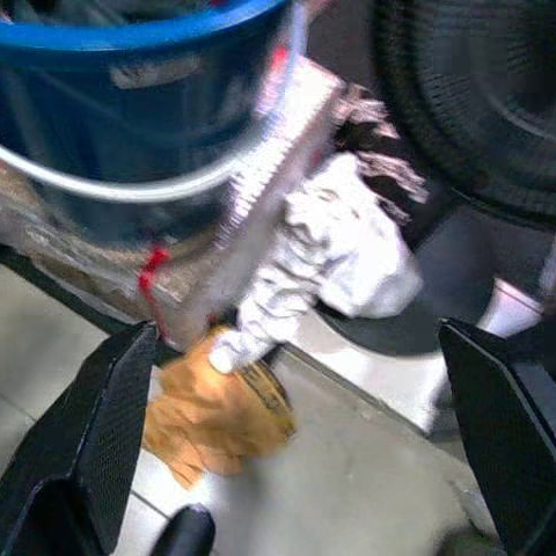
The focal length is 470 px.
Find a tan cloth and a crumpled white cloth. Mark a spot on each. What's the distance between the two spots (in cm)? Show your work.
Tan cloth: at (214, 417), depth ≈ 63.0 cm
Crumpled white cloth: at (335, 261), depth ≈ 62.0 cm
Difference across the image ≈ 26.4 cm
Depth difference = 63.0 - 62.0 = 1.0 cm
Total distance = √(difference across the image² + depth difference²) = √(26.4² + 1.0²) = 26.4 cm
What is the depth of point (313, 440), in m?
0.685
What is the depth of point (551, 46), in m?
0.333
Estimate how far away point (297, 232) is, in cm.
62.5
